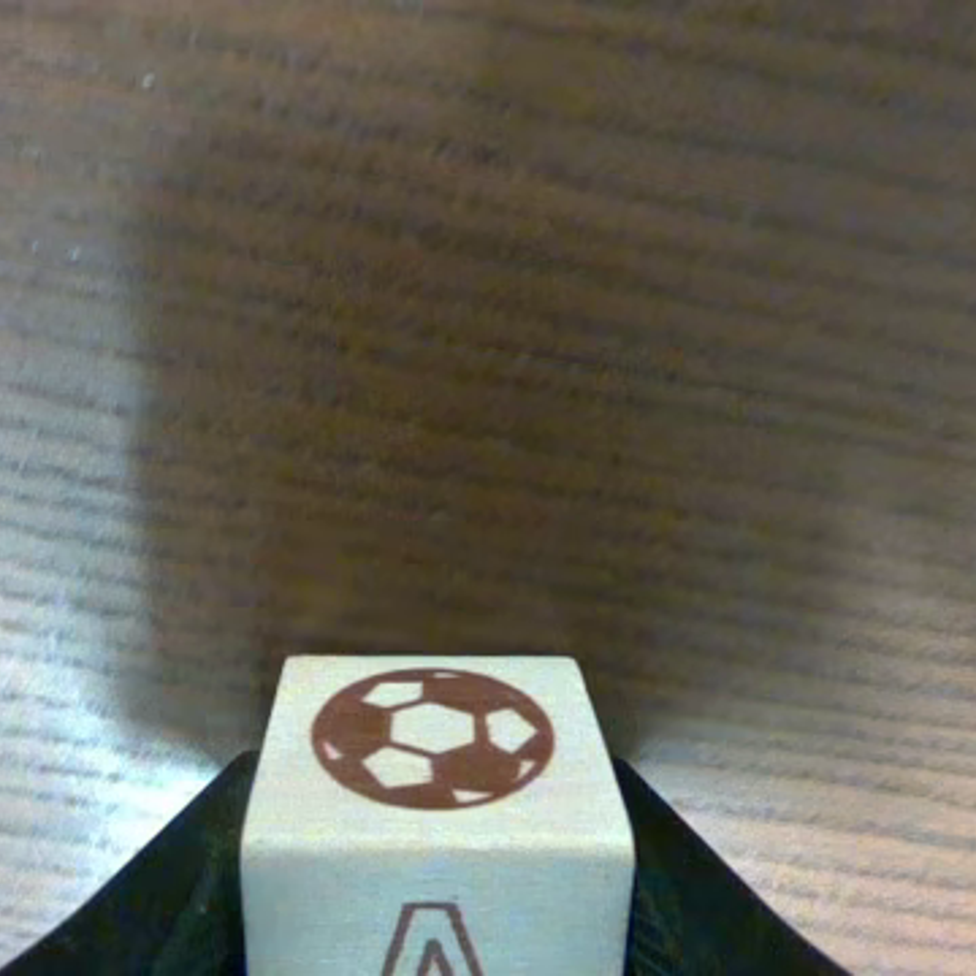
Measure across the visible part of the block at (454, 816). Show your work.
Physical span ≈ 3.1 cm
Endpoints: (248, 816), (624, 816)
Apparent span = 624 - 248 = 376 px
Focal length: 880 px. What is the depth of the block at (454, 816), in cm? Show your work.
Depth = focal length · physical span / apparent span = 880 · 3.1 / 376 = 7.3 cm
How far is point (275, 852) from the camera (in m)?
0.069
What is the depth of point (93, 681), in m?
0.093
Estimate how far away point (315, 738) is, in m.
0.080
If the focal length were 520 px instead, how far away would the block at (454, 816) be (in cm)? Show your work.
Depth = focal length · physical span / apparent span = 520 · 3.1 / 376 = 4.3 cm
